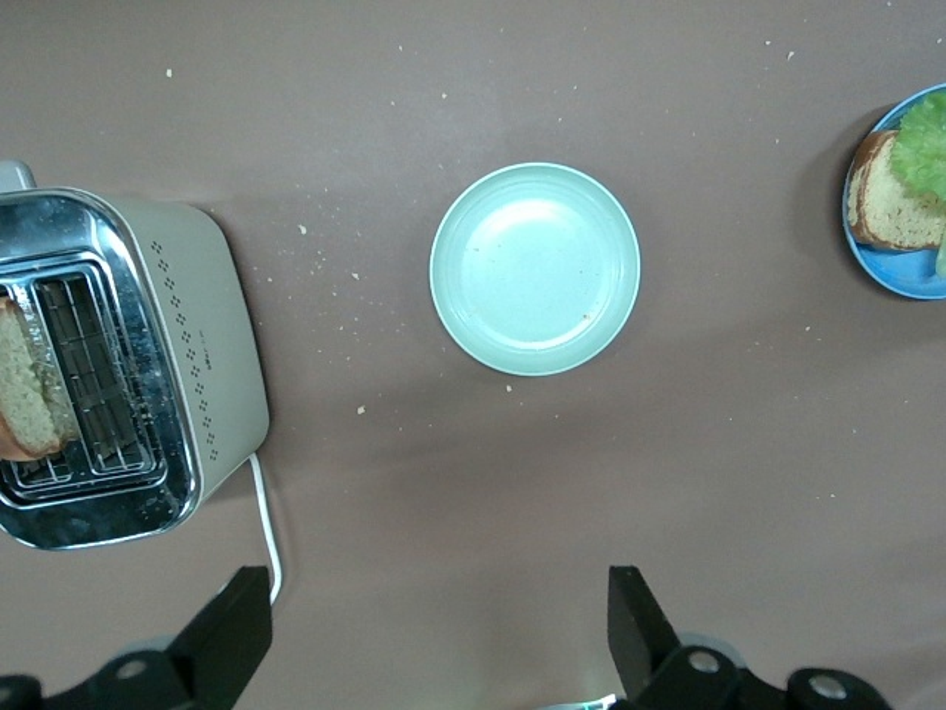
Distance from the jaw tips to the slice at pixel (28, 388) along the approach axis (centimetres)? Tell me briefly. Approx. 21.4 centimetres.
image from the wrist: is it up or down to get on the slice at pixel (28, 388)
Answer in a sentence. Move the hand up.
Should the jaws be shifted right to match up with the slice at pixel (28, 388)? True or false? false
